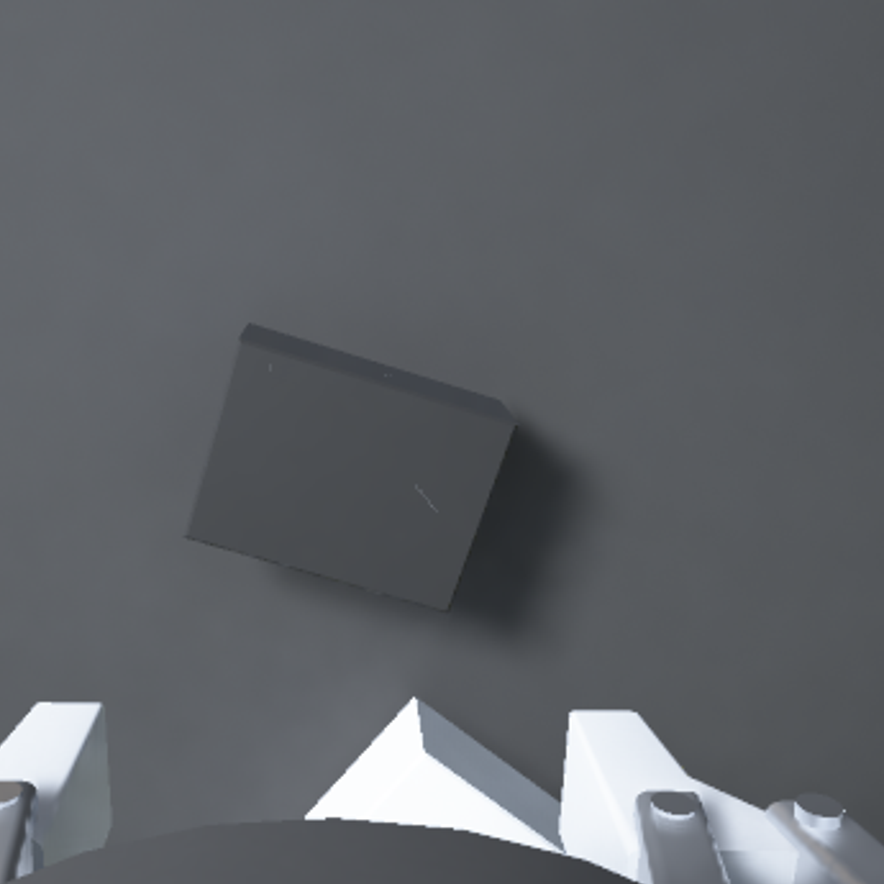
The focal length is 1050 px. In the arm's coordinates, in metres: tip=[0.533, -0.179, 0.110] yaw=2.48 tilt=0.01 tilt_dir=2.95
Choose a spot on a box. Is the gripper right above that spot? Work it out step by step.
Box: at (349, 470)
Spot straight below the gripper: (336, 521)
Gap right in the picture ≈ 0.004 m
Gap up in the picture ≈ 0.012 m
Picture right, in the arm's axes = (cos(yaw), sin(yaw)) = (cos(2.48), sin(2.48)) = (-0.789, 0.614)
Picture up, in the arm's axes = (-sin(yaw), cos(yaw)) = (-0.614, -0.789)
Move = gap right * picture right + gap up * picture up = 0.004 * (-0.789, 0.614) + 0.012 * (-0.614, -0.789) = (-0.011, -0.007) m
New position = tip + move = (0.533, -0.179) + (-0.011, -0.007) = (0.522, -0.186) m
Length of the move = sqrt((-0.011)^2 + (-0.007)^2) = 0.013 m
Lined up (within 0.02 m)? 0.013 < 0.02, so yes
